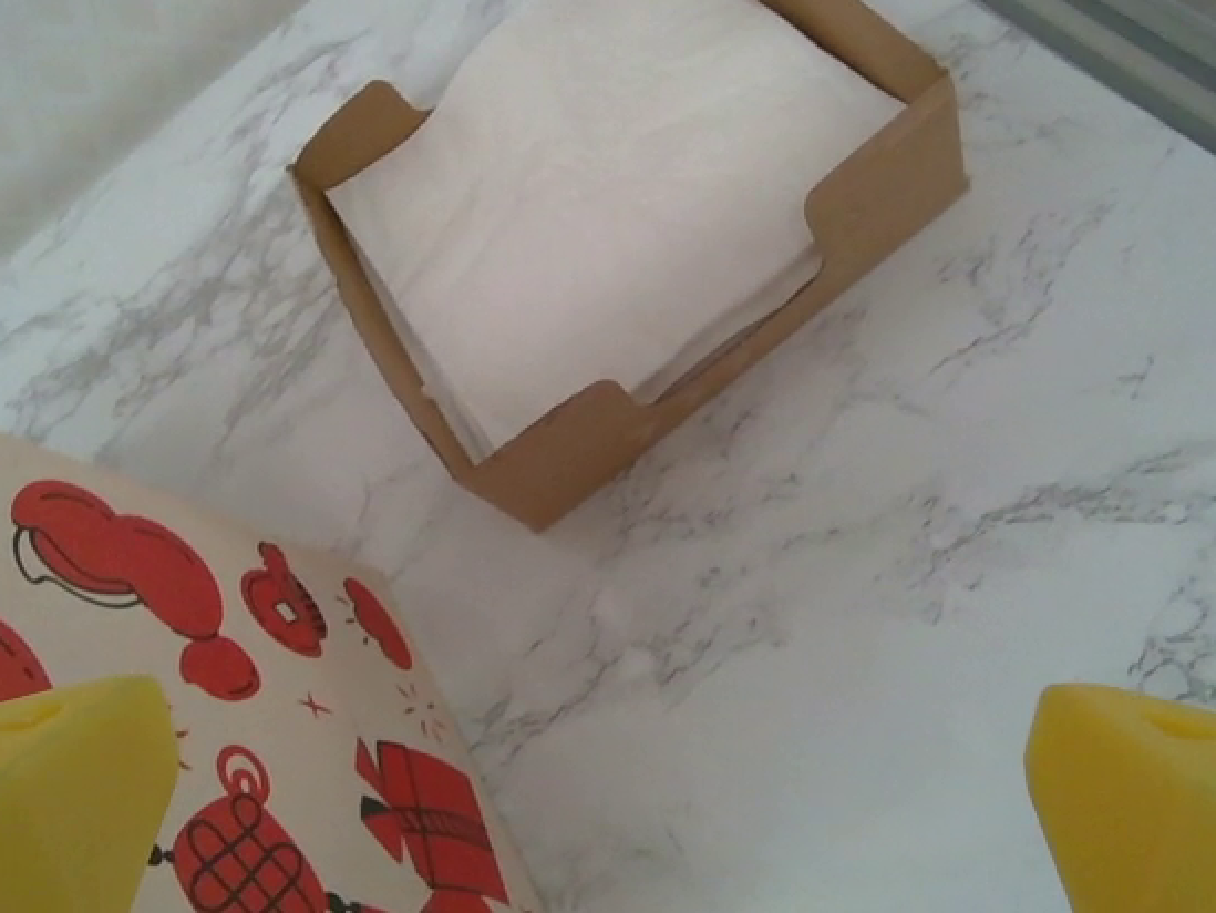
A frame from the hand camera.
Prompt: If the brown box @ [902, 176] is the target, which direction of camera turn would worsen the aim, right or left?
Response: left

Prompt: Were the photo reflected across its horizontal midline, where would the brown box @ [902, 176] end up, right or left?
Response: right

